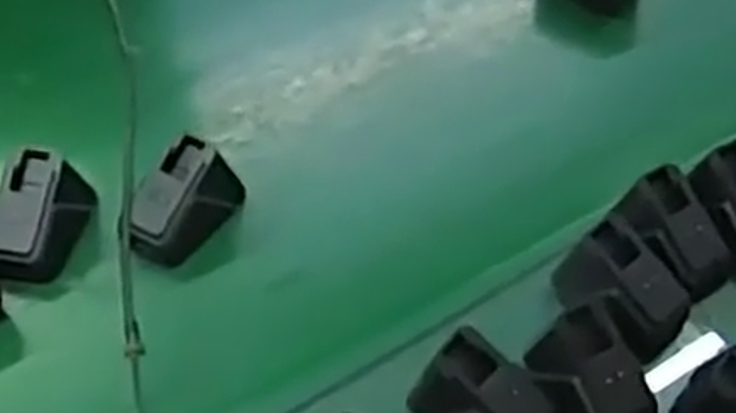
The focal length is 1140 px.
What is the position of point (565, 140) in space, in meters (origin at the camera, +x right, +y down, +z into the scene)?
(0.120, -0.040, 0.690)

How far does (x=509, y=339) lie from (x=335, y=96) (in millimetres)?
225

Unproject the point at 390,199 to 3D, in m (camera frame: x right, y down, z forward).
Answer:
(0.013, -0.004, 0.661)

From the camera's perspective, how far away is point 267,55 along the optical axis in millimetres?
764

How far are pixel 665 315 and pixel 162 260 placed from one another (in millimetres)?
265

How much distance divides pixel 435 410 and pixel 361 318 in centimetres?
8.4

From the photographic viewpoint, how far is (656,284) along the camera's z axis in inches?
22.04

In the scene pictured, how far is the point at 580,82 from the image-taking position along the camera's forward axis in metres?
0.73

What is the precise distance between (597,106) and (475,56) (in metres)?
0.09

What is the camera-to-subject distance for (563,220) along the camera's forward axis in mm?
638

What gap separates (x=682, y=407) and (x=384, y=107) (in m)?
0.28

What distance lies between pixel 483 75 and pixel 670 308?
234 millimetres

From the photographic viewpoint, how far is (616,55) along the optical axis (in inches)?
29.37

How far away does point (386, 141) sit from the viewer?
0.70m

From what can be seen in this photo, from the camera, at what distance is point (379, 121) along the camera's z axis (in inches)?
28.18

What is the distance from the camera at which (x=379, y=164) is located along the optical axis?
0.68 meters

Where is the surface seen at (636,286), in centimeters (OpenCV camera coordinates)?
(13.3, 4.0, 55.7)

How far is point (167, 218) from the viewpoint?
0.62 meters
